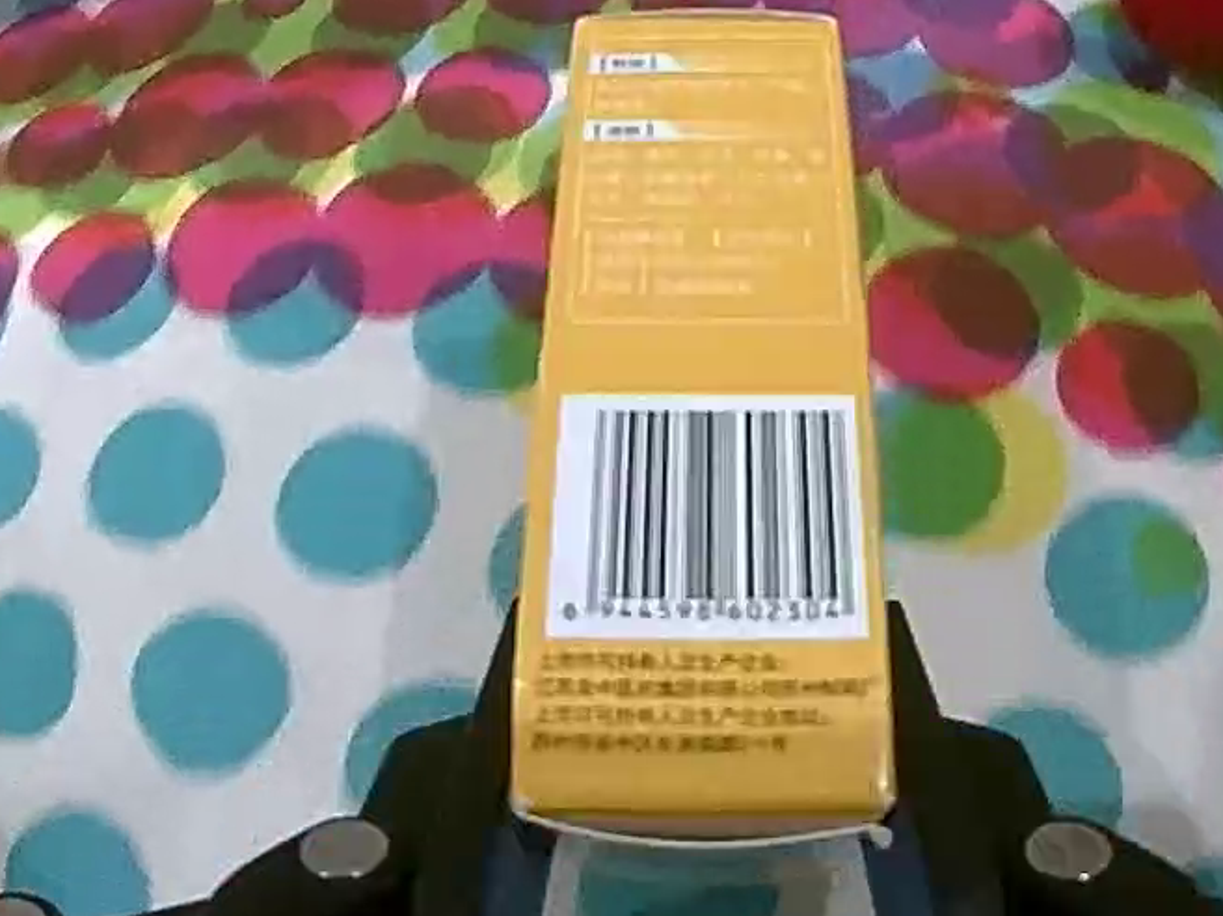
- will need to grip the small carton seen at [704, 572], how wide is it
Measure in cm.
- about 2.8 cm
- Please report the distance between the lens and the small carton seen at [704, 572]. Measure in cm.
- about 8.9 cm
